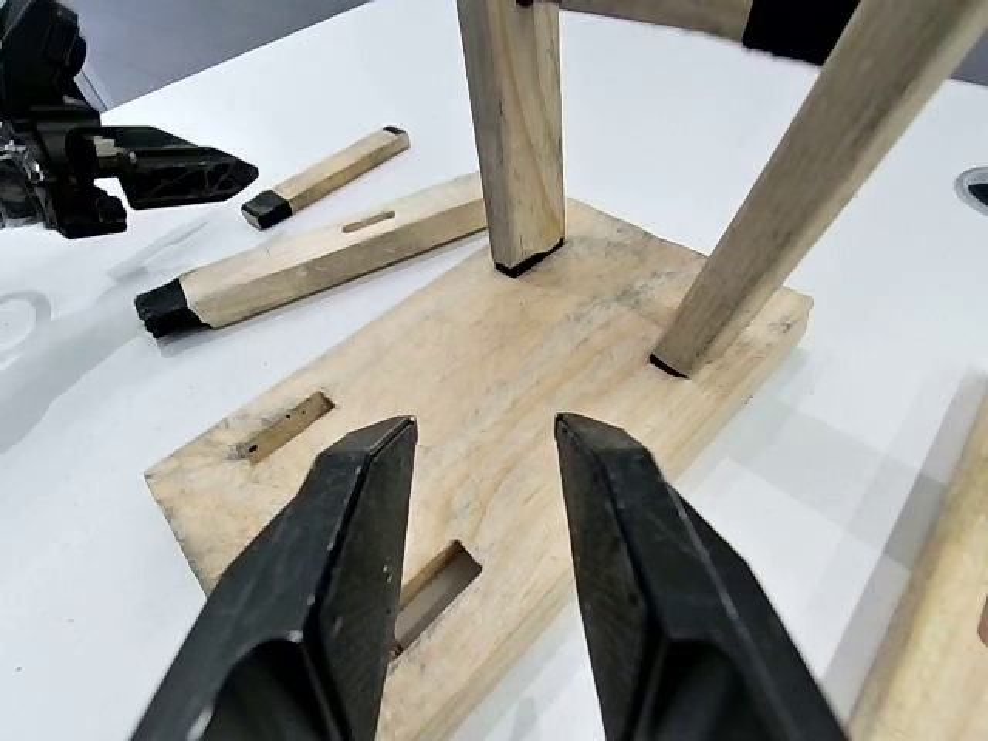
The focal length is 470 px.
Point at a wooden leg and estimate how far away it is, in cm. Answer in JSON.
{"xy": [510, 37], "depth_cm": 16.3}
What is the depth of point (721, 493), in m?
0.172
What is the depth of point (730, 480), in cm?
17.4
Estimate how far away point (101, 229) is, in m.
0.268
